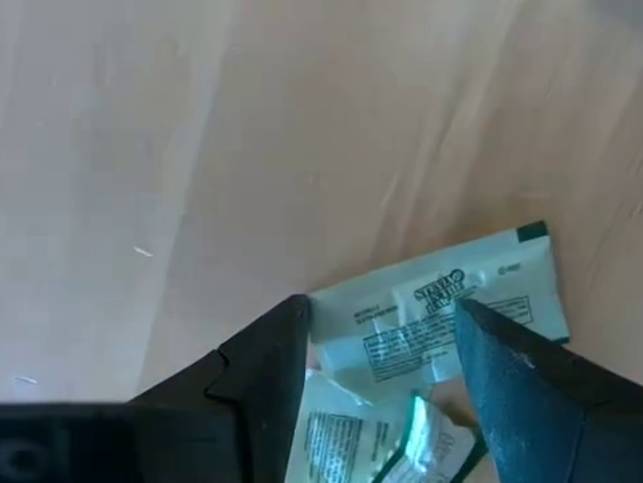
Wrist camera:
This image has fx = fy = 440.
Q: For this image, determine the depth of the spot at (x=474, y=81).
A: roughly 0.090 metres
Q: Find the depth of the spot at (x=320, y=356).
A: roughly 0.103 metres
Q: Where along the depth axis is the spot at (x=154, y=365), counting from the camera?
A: roughly 0.108 metres
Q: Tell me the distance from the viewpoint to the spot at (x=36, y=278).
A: roughly 0.104 metres
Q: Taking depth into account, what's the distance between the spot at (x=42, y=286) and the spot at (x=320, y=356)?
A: roughly 0.067 metres
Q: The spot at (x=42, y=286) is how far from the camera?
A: roughly 0.105 metres
